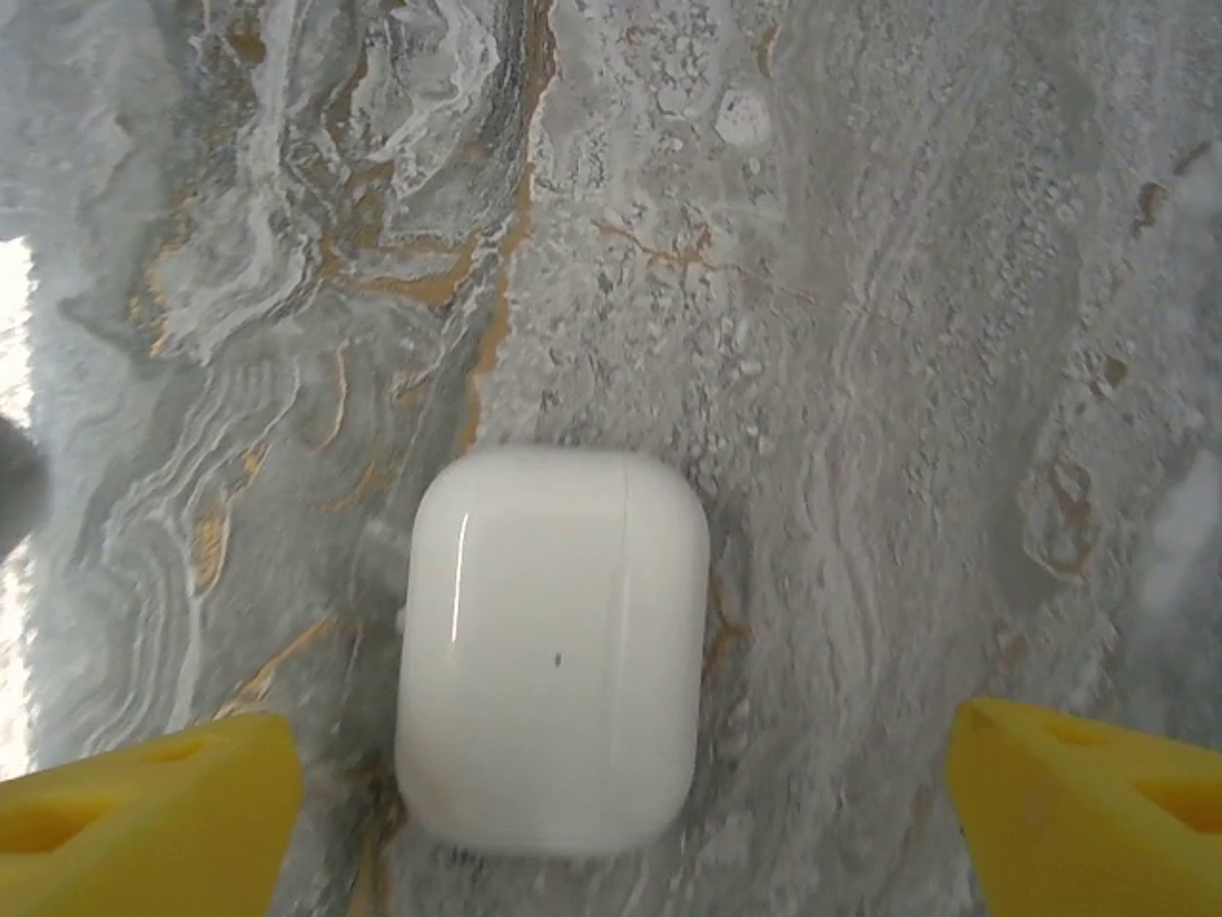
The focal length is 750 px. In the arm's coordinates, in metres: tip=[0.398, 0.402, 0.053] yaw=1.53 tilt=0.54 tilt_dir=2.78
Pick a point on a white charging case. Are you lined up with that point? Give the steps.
White charging case: at (558, 574)
Where the gripper would land: (606, 716)
Gap right in the image ~ -0.006 m
Gap up in the image ~ 0.020 m
Image right, in the arm's axes = (cos(yaw), sin(yaw)) = (cos(1.53), sin(1.53)) = (0.041, 0.999)
Image up, in the arm's axes = (-sin(yaw), cos(yaw)) = (-0.999, 0.041)
Move = gap right * image right + gap up * image up = -0.006 * (0.041, 0.999) + 0.020 * (-0.999, 0.041) = (-0.020, -0.005) m
Target = tip + move = (0.398, 0.402) + (-0.020, -0.005) = (0.378, 0.397) m
Distance to move = sqrt((-0.020)**2 + (-0.005)**2) = 0.021 m
Lined up (within 0.02 m)? 0.021 >= 0.02, so no
